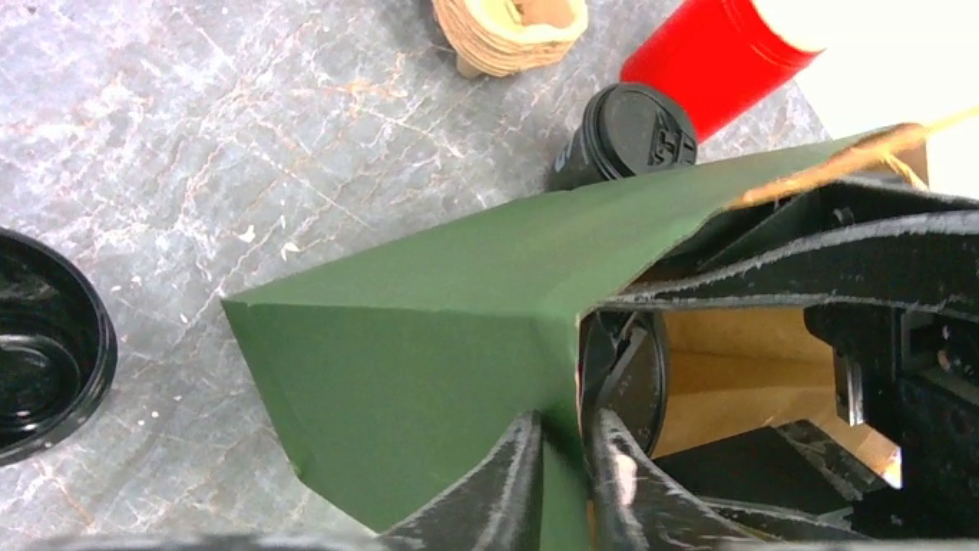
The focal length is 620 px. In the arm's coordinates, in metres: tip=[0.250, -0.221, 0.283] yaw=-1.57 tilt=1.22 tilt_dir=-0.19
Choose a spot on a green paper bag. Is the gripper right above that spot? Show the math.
Green paper bag: at (409, 343)
Spot straight below the gripper: (565, 423)
Error right in the image ≈ -0.030 m
Error up in the image ≈ 0.028 m
Image right, in the arm's axes = (cos(yaw), sin(yaw)) = (cos(-1.57), sin(-1.57)) = (0.001, -1.000)
Image up, in the arm's axes = (-sin(yaw), cos(yaw)) = (1.000, 0.001)
Move = error right * image right + error up * image up = -0.030 * (0.001, -1.000) + 0.028 * (1.000, 0.001) = (0.028, 0.030) m
Target = tip + move = (0.250, -0.221) + (0.028, 0.030) = (0.278, -0.191) m
Distance to move = sqrt(0.028^2 + 0.030^2) = 0.041 m
Lined up (within 0.02 m)? 0.041 >= 0.02, so no
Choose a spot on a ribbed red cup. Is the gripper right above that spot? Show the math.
Ribbed red cup: at (713, 58)
Spot straight below the gripper: (565, 423)
Error right in the image ≈ 0.215 m
Error up in the image ≈ 0.327 m
Image right, in the arm's axes = (cos(yaw), sin(yaw)) = (cos(-1.57), sin(-1.57)) = (0.001, -1.000)
Image up, in the arm's axes = (-sin(yaw), cos(yaw)) = (1.000, 0.001)
Move = error right * image right + error up * image up = 0.215 * (0.001, -1.000) + 0.327 * (1.000, 0.001) = (0.327, -0.215) m
Target = tip + move = (0.250, -0.221) + (0.327, -0.215) = (0.577, -0.436) m
Distance to move = sqrt(0.327^2 + (-0.215)^2) = 0.391 m
Lined up (within 0.02 m)? 0.391 >= 0.02, so no
